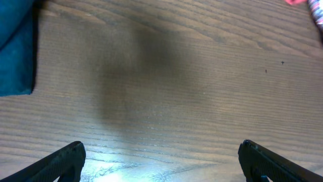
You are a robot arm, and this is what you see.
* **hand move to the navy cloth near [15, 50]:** 15.4 cm to the left; 3.6 cm up; 10.0 cm forward
